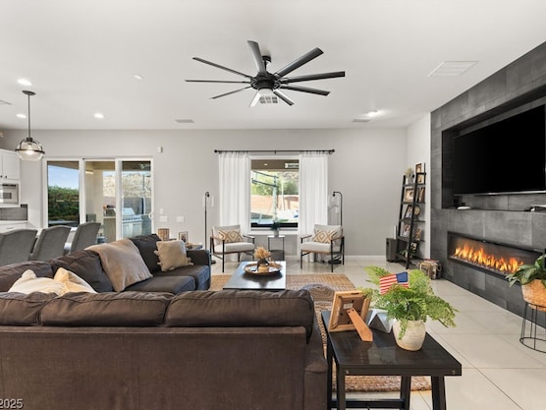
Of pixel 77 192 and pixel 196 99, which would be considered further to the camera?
pixel 77 192

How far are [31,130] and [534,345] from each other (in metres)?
8.85

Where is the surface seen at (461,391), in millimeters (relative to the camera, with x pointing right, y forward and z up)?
(1282, 2043, -1271)

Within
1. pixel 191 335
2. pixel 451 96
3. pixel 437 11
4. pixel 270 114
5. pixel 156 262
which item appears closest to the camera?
pixel 191 335

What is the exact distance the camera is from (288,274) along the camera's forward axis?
17.6ft

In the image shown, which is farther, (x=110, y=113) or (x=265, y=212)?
(x=265, y=212)

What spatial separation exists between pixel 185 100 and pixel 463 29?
3.66m

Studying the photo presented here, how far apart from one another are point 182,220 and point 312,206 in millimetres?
2823

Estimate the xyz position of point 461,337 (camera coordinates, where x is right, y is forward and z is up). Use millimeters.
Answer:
(1799, 2867, -1267)

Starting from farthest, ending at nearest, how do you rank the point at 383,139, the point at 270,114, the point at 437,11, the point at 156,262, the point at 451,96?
the point at 383,139, the point at 270,114, the point at 451,96, the point at 156,262, the point at 437,11

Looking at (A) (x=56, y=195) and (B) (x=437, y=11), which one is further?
(A) (x=56, y=195)

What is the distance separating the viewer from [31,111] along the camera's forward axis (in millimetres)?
5291

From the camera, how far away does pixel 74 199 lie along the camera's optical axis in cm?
678

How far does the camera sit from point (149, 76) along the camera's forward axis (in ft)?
12.4

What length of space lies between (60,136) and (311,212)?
5.59 meters

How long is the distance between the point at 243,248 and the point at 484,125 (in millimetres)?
4355

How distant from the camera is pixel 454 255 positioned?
15.5 ft

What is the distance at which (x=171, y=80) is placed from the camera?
391 cm

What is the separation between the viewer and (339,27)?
8.87ft

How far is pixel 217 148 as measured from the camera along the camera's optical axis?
6.61 metres

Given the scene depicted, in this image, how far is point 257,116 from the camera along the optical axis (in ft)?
18.1

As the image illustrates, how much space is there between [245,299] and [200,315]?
0.68 ft

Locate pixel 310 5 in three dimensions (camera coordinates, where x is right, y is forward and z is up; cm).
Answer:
(30, 241, 157)
